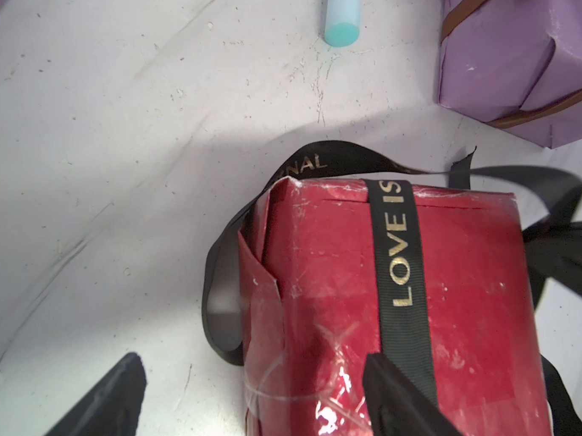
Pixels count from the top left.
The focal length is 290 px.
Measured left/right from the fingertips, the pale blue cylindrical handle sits six centimetres to the right.
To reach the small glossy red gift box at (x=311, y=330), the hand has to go right.
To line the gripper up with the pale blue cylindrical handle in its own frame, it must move eleven centimetres up.
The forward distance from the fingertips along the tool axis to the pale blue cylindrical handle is eighteen centimetres.
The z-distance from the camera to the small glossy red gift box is eleven centimetres.
